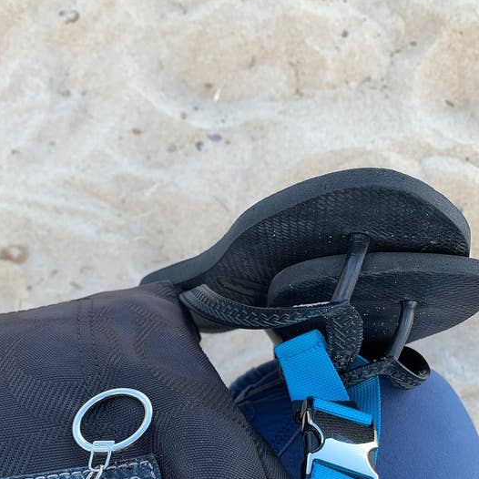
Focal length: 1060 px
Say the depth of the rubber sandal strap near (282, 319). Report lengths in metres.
0.566 m.
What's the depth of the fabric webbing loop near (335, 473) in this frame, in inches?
20.9 in.
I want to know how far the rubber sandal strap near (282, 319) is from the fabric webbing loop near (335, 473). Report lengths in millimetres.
89 mm.
